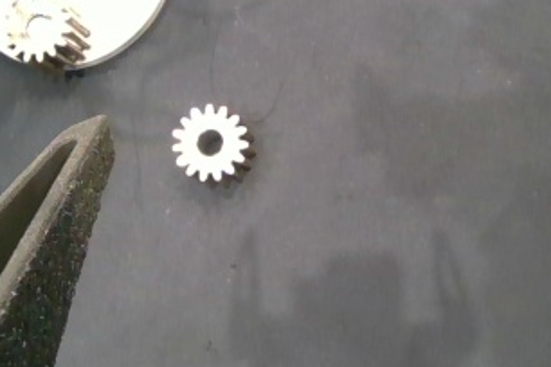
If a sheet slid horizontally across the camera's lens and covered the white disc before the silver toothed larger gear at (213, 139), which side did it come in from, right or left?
left
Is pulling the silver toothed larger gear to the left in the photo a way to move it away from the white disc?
no
